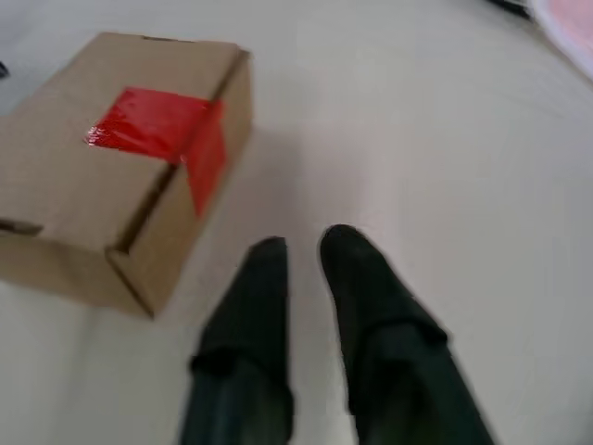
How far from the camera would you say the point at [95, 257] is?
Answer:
0.118 m.
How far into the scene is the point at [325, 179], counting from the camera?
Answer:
0.210 m.
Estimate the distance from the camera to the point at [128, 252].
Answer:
0.117 m.
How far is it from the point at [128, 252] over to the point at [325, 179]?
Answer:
0.122 m.
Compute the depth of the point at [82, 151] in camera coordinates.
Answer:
0.141 m.
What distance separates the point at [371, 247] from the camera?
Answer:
0.082 m.
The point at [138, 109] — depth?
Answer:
0.156 m.
